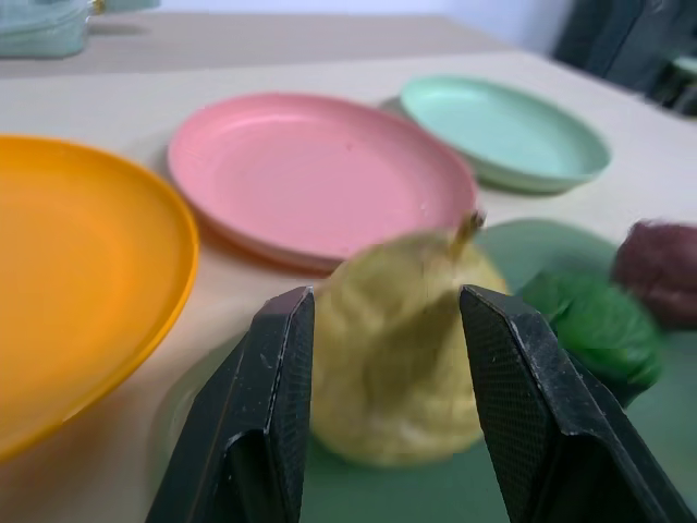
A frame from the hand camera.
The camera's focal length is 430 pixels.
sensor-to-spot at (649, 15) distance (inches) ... 38.6
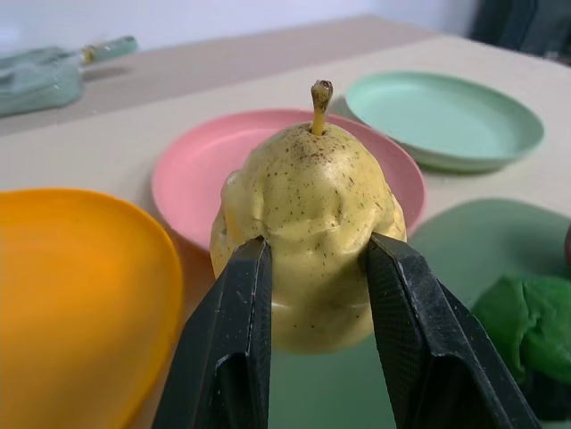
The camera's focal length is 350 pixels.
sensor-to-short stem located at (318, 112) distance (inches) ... 3.8
